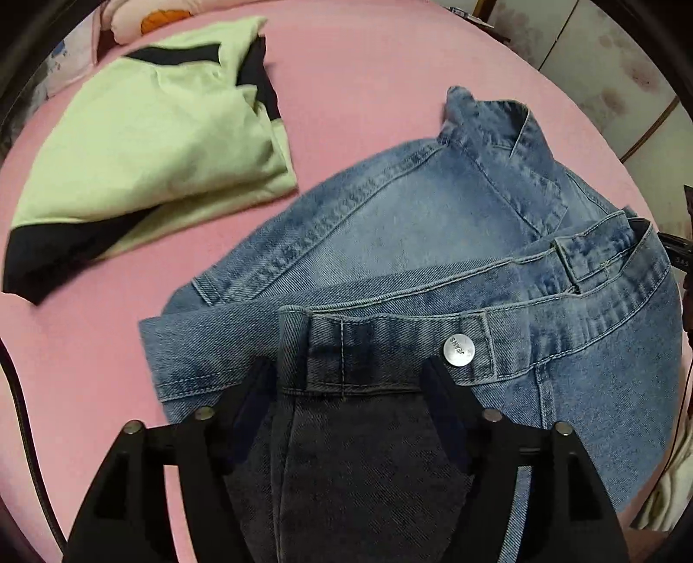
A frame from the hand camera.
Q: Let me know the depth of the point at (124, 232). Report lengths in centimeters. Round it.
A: 13
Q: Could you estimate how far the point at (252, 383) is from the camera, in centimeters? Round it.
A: 9
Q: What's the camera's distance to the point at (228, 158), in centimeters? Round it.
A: 12
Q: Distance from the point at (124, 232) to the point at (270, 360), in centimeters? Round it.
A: 14
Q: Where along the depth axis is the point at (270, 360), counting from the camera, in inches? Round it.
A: 4
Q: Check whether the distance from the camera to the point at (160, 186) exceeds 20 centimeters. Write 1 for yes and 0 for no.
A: 0
